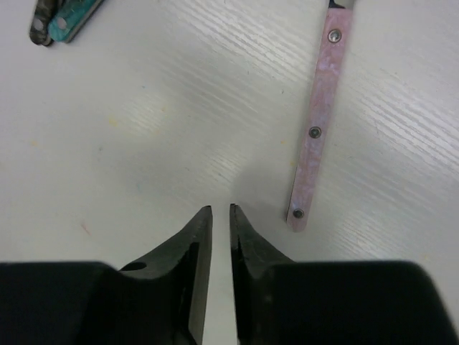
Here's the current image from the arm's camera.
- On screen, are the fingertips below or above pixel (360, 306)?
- Above.
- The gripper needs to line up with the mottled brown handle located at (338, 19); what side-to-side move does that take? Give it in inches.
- Right: 2.2 inches.
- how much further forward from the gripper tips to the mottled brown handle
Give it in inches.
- About 2.3 inches.
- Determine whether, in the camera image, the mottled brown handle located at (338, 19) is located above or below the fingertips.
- Above.
